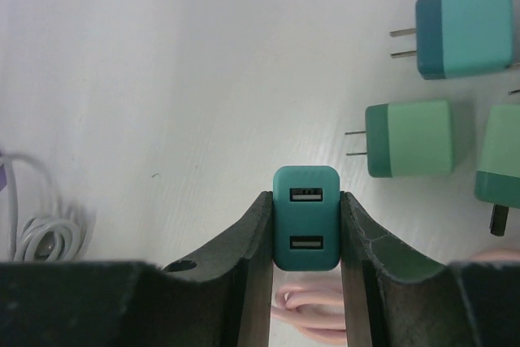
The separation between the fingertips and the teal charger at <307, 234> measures 2.1 centimetres.
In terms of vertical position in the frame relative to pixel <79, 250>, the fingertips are further up.
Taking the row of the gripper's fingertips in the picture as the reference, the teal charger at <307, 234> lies below it.
